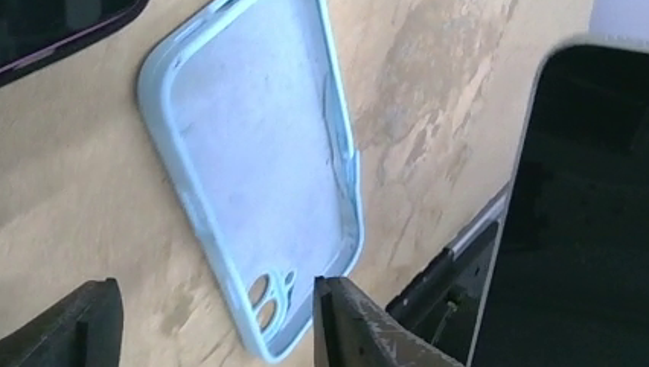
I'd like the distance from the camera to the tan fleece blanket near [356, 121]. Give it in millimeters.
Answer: No tan fleece blanket visible
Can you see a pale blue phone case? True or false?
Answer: True
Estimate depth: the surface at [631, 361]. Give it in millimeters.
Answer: 206
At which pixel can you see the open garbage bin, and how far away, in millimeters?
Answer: Not found
